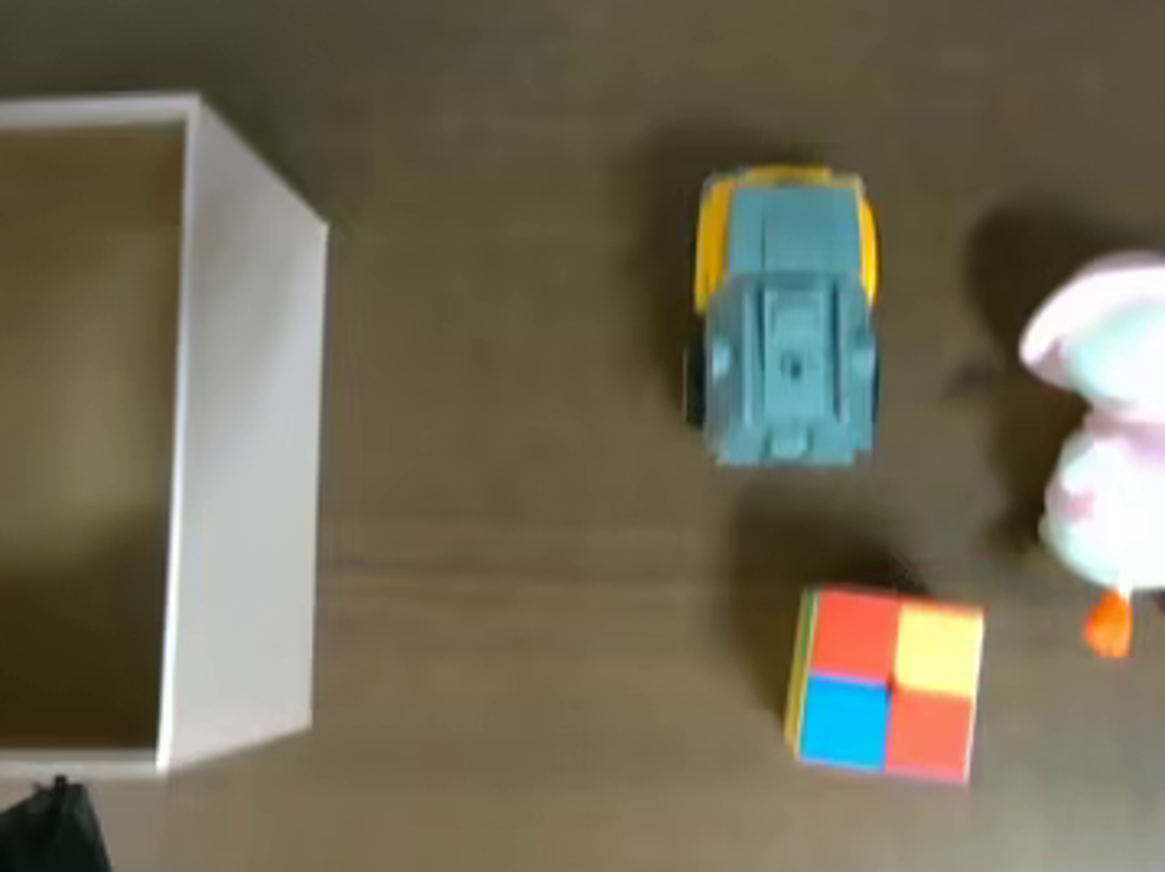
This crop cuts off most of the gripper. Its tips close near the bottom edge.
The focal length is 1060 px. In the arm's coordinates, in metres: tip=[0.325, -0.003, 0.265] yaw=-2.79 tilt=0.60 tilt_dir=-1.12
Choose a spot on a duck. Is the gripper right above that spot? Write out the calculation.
Duck: at (1134, 336)
Going straight down, the gripper lands at: (674, 688)
Offset right in the image ≈ 0.144 m
Offset up in the image ≈ 0.110 m
Image right, in the arm's axes = (cos(yaw), sin(yaw)) = (cos(-2.79), sin(-2.79)) = (-0.939, -0.344)
Image up, in the arm's axes = (-sin(yaw), cos(yaw)) = (0.344, -0.939)
Move = offset right · image right + offset up · image up = 0.144 · (-0.939, -0.344) + 0.110 · (0.344, -0.939) = (-0.097, -0.153) m
Goal = tip + move = (0.325, -0.003) + (-0.097, -0.153) = (0.228, -0.156) m
Length of the move = √((-0.097)² + (-0.153)²) = 0.181 m
Lined up (within 0.02 m)? 0.181 ≥ 0.02, so no
